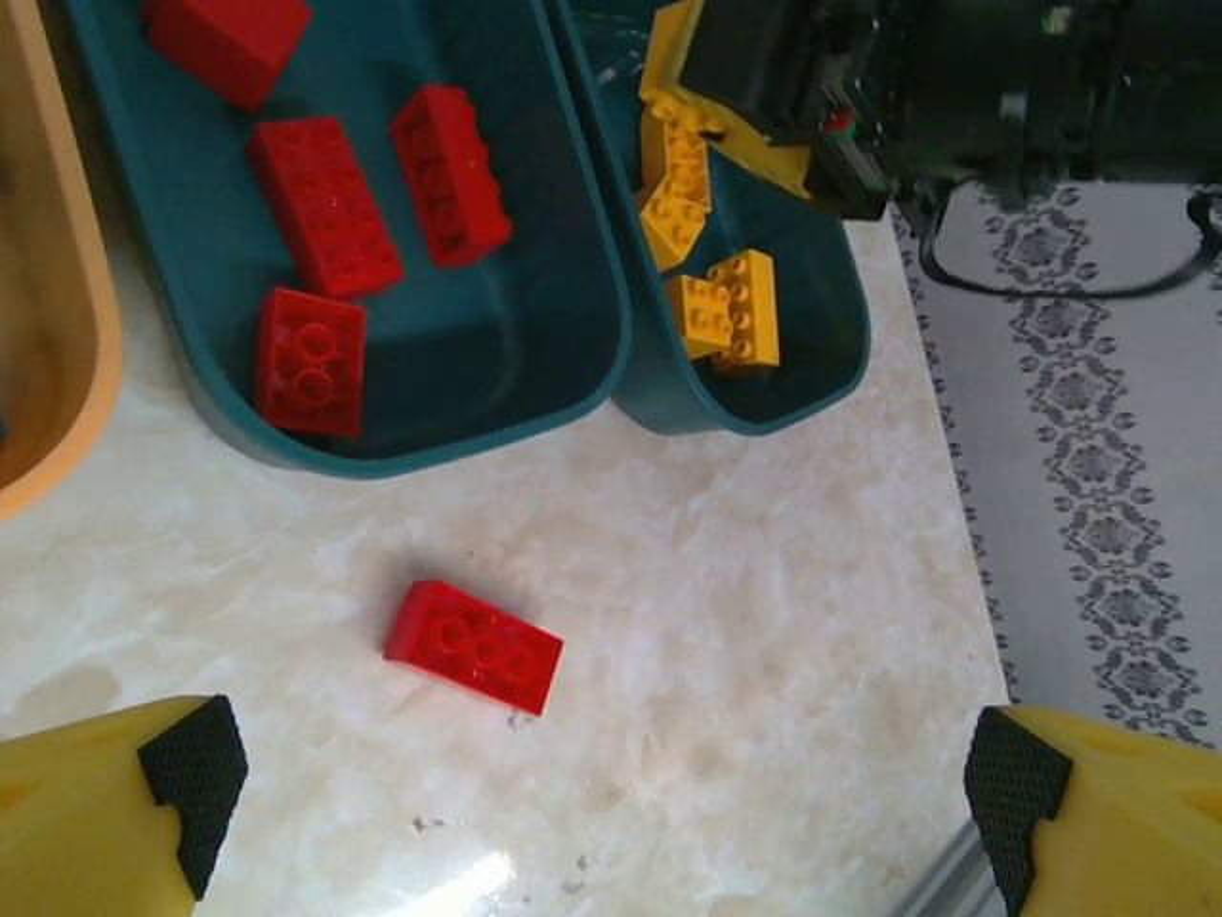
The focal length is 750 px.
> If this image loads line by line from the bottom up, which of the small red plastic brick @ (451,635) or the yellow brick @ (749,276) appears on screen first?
the small red plastic brick
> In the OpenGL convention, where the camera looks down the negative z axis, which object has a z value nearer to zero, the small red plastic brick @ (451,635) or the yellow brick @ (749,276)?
the small red plastic brick
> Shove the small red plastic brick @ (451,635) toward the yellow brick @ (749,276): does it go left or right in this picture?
right
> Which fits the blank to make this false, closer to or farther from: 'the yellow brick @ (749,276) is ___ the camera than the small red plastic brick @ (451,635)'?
closer to
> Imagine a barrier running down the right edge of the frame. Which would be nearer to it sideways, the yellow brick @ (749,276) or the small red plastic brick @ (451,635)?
the yellow brick
